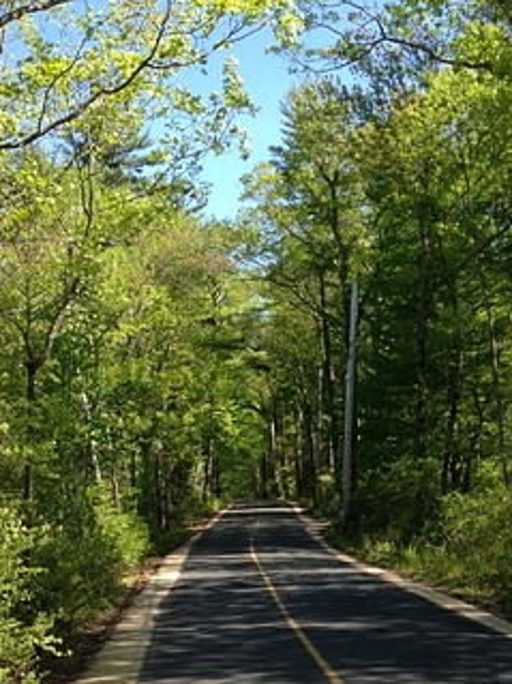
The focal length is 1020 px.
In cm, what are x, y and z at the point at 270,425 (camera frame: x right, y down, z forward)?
(118, 658, 7973)

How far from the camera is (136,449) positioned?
26370 mm

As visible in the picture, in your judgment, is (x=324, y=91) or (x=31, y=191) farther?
(x=324, y=91)

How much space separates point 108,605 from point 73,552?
248 centimetres

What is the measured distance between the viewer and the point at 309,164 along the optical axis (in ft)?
128

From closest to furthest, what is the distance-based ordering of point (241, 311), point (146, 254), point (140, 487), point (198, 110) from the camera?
point (198, 110) < point (146, 254) < point (140, 487) < point (241, 311)

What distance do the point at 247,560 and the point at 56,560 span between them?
12.4m

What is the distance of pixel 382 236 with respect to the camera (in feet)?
118

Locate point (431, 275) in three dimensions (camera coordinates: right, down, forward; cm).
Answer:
(566, -213, 3288)

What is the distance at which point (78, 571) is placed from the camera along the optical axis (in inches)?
596

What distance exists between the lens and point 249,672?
10770 millimetres

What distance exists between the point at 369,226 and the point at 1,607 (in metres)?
31.3

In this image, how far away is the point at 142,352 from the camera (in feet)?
97.9

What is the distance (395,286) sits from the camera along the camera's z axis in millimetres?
34530

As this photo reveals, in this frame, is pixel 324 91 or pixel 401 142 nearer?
pixel 401 142

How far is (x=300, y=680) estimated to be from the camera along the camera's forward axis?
10.1 m

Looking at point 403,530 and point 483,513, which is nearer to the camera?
point 483,513

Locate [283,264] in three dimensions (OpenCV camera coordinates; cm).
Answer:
(123, -339, 4508)

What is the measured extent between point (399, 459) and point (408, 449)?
1.76 meters

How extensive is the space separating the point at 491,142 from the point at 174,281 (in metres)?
11.9

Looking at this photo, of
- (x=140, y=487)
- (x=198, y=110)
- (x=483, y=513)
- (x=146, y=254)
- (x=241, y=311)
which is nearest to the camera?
(x=198, y=110)

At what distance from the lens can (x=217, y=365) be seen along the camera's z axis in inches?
1764

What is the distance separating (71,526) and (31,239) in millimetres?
5554
